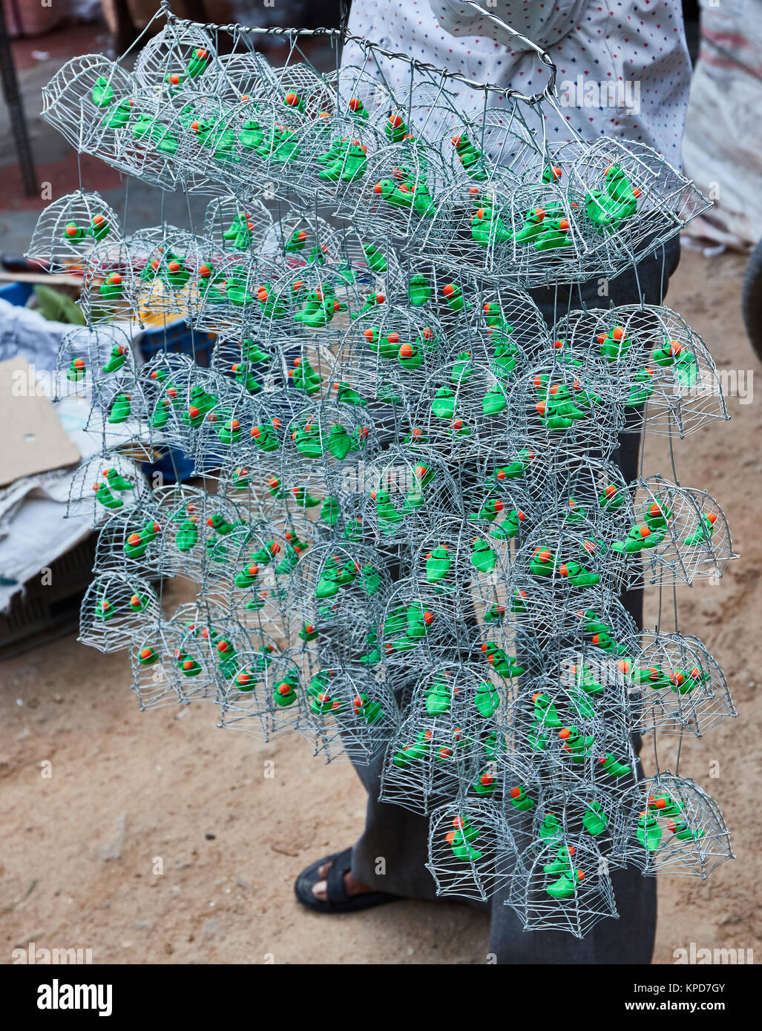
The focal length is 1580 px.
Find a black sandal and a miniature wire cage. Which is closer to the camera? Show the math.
Black sandal: pixel (336, 888), depth ≈ 219.1 cm
Miniature wire cage: pixel (651, 365), depth ≈ 155.8 cm
Depths: 155.8 < 219.1
Closer to the camera: miniature wire cage
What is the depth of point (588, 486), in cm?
162.9
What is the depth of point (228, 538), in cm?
178.2
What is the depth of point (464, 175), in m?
1.543
